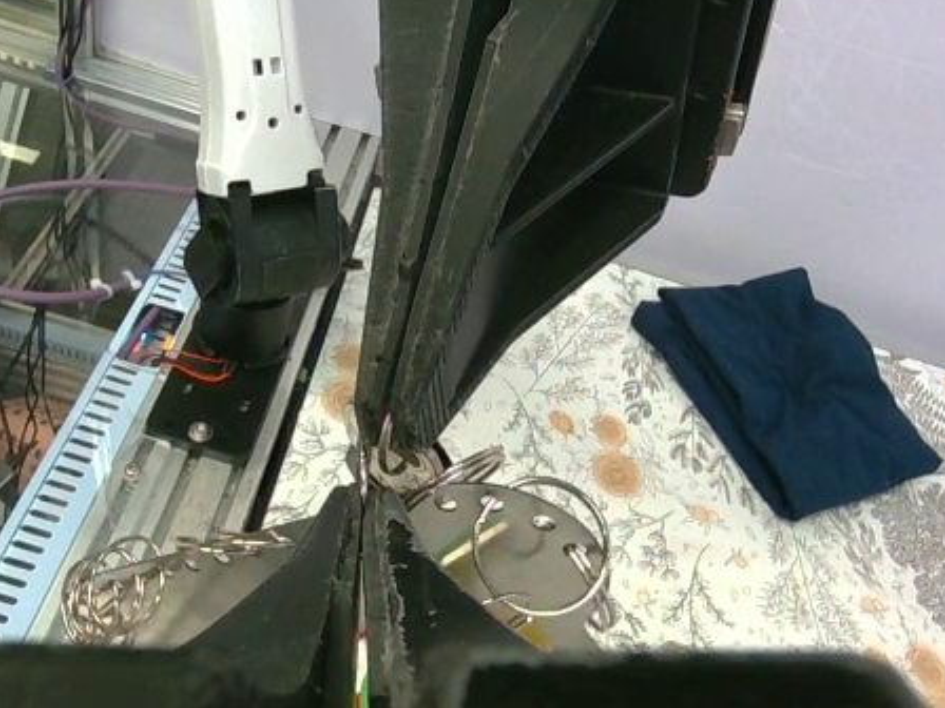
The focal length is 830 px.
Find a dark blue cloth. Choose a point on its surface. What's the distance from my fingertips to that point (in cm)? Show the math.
Where the fingertips would meet: pixel (366, 504), depth ≈ 14.9 cm
Dark blue cloth: pixel (773, 365), depth ≈ 66.3 cm
Forward = object depth - fingertip depth = 66.3 - 14.9 = 51.4 cm
Right of the fingertips ≈ 32.6 cm
Down from the fingertips ≈ -4.8 cm
Straight-line distance = sqrt(forward^2 + right^2 + down^2) = sqrt(51.4^2 + 32.6^2 + (-4.8)^2) = 61.1 cm
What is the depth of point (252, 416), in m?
0.55
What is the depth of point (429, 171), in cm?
12.8
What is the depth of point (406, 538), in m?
0.12
